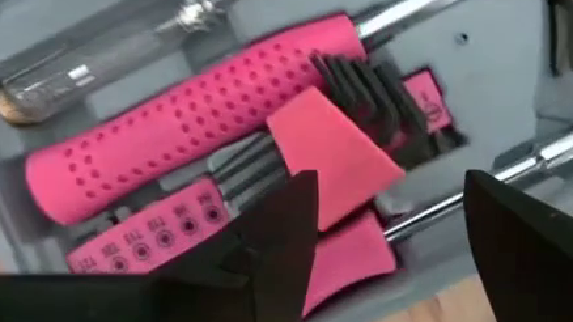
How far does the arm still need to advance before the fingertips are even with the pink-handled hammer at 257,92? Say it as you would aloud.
one inch
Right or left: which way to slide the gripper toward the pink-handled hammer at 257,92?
left
